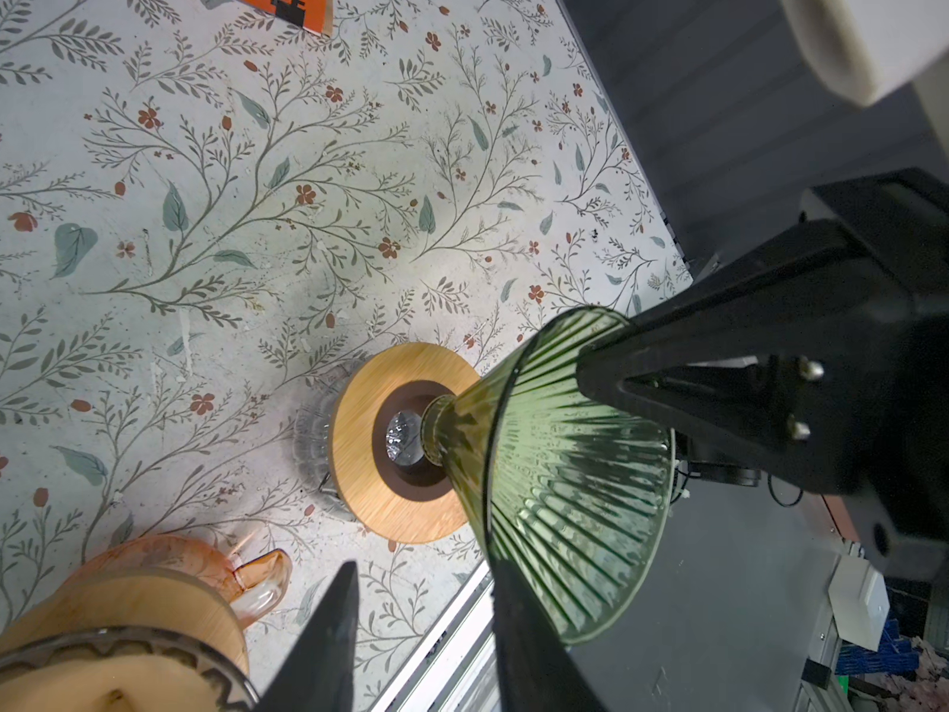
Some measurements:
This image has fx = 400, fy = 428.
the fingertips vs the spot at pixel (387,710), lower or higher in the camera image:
higher
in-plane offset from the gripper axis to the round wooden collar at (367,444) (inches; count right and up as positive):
-1.1, -1.6
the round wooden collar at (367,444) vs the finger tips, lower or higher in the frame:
higher
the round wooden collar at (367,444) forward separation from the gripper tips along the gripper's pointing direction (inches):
4.0
